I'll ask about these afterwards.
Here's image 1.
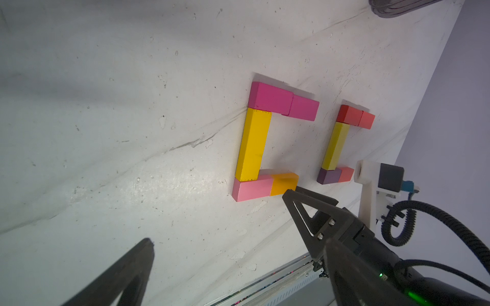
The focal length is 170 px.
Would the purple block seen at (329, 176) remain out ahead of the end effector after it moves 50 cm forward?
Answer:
no
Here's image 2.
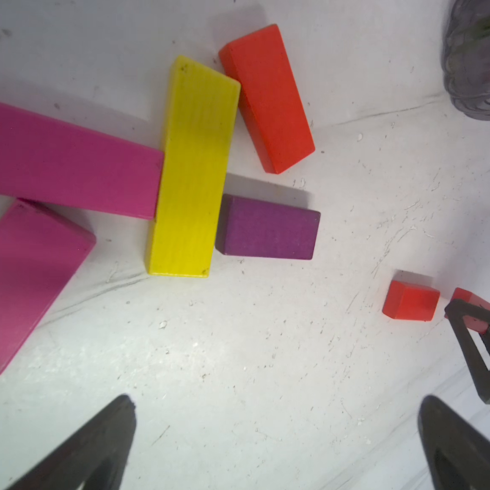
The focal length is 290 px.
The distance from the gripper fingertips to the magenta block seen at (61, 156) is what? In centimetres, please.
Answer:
11.5 cm
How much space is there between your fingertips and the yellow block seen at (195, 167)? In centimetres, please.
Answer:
10.0 cm
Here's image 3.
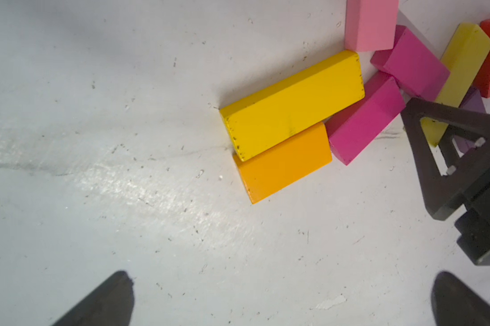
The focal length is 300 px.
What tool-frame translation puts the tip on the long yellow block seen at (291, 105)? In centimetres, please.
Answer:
0.3 cm right / 1.5 cm up / 9.8 cm forward
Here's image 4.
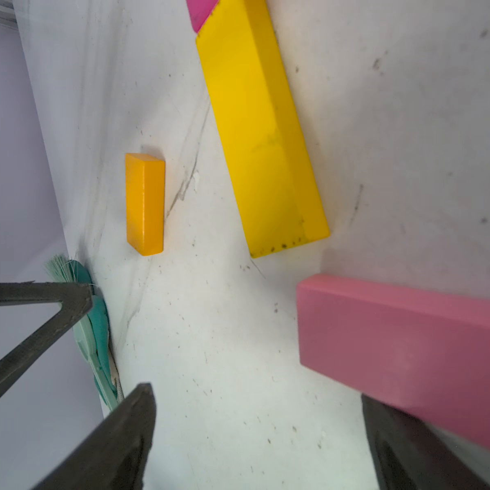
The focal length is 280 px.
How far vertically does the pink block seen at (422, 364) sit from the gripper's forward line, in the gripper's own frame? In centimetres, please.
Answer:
2.8 cm up
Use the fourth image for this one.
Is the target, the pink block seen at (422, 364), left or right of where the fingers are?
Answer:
right
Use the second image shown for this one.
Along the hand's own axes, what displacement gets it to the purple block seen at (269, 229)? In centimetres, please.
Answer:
0.6 cm left / 2.7 cm up / 8.3 cm forward
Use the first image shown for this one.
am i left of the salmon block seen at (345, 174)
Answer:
yes
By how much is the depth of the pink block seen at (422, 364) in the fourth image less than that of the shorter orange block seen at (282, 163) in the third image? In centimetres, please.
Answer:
11.3 cm
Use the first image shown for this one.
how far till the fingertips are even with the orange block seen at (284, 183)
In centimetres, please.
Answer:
15.8 cm
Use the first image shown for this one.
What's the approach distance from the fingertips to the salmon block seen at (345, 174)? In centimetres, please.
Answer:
25.5 cm
